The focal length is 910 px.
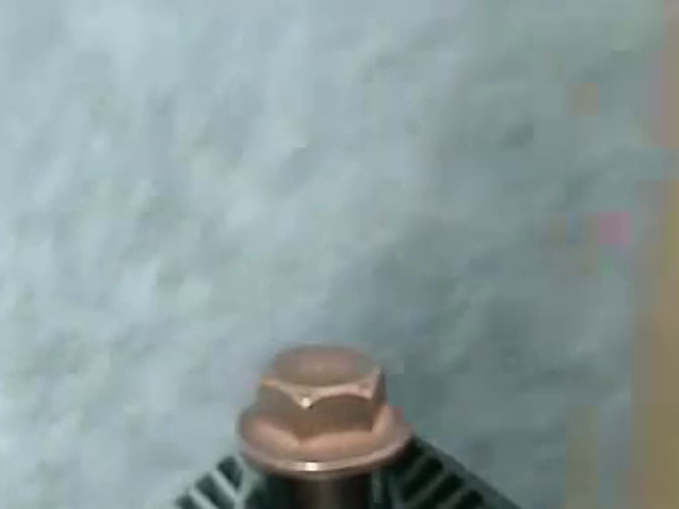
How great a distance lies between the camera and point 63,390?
17.2 cm

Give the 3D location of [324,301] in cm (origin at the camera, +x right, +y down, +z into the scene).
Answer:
(-0.3, 0.9, 18.1)

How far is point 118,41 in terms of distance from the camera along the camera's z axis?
0.626ft

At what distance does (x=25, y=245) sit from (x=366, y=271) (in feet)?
0.213

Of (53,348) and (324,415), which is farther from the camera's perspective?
(53,348)

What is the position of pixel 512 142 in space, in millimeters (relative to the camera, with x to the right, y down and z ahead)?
(36, -24, 193)

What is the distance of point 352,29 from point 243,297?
0.062 m

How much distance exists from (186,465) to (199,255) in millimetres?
41

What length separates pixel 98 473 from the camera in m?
0.168

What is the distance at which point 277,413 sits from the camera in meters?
0.113

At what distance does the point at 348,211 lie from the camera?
18.6 cm

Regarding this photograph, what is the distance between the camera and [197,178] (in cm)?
18.5

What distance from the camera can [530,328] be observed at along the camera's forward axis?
18.3 cm

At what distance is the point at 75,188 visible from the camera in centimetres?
18.2

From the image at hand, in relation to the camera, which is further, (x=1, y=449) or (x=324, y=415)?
(x=1, y=449)

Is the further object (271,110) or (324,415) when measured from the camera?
(271,110)

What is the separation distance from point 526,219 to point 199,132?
0.226ft

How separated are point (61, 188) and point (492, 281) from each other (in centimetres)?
8.6

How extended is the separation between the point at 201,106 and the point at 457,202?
55 millimetres

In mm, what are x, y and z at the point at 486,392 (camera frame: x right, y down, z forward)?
(29, 28, 179)

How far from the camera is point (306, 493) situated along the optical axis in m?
0.113
